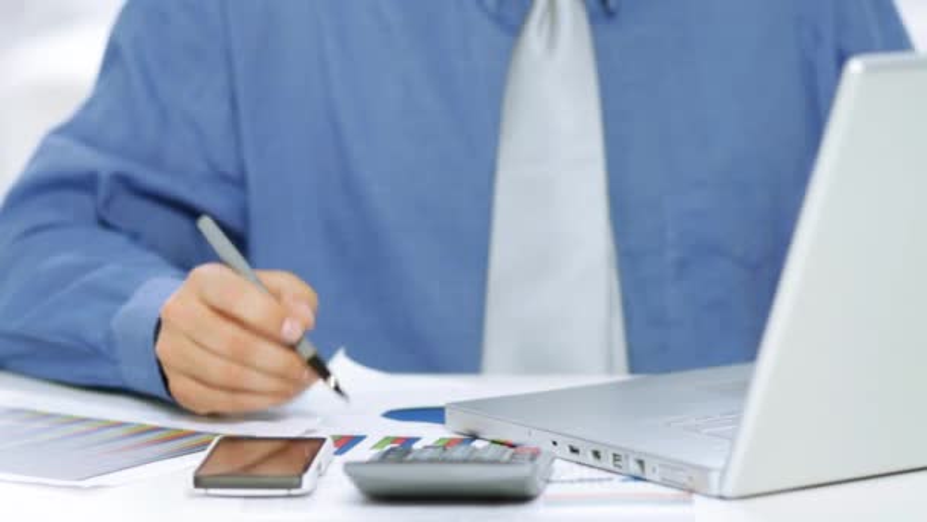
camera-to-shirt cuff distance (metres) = 1.35
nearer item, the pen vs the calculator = calculator
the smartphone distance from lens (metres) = 1.07
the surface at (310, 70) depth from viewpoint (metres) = 1.73
